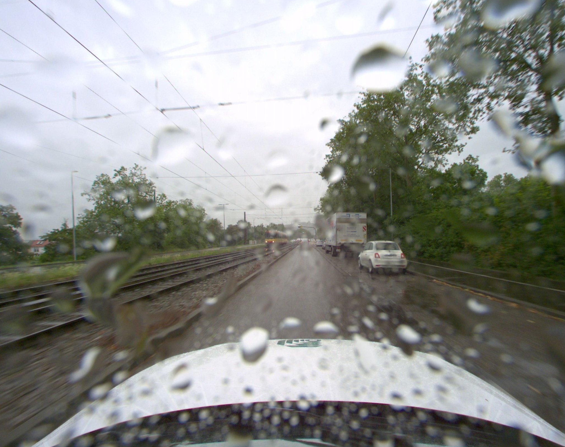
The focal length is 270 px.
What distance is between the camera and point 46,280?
10663mm

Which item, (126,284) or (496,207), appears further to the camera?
(496,207)

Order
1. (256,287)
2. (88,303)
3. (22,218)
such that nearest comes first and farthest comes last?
(88,303)
(256,287)
(22,218)

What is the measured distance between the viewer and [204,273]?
40.9 ft

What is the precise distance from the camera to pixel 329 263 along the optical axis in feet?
72.7

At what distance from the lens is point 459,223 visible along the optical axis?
14530 mm

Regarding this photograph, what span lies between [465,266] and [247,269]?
10743mm

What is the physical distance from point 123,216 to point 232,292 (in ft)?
128

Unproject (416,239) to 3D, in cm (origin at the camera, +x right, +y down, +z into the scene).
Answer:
(944, 112, 1838)

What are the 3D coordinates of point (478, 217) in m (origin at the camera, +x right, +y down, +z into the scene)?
(10.81, -0.30, 14.28)

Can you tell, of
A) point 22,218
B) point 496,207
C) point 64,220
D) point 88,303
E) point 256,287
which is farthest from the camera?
point 22,218

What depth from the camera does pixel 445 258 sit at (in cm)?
1509

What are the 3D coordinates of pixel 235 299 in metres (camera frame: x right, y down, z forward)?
(-1.20, 1.94, 6.93)

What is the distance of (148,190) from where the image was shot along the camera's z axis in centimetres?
4352

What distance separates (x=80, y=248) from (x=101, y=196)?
31.0ft

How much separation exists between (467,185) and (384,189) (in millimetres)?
12983

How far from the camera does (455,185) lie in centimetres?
2328

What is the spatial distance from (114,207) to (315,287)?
142 ft

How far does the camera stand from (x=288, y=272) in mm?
12567

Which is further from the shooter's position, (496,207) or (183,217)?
(183,217)

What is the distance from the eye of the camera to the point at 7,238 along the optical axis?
35.6 meters

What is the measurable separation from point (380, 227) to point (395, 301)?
67.6 ft

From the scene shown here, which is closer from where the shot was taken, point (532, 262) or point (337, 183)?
point (532, 262)
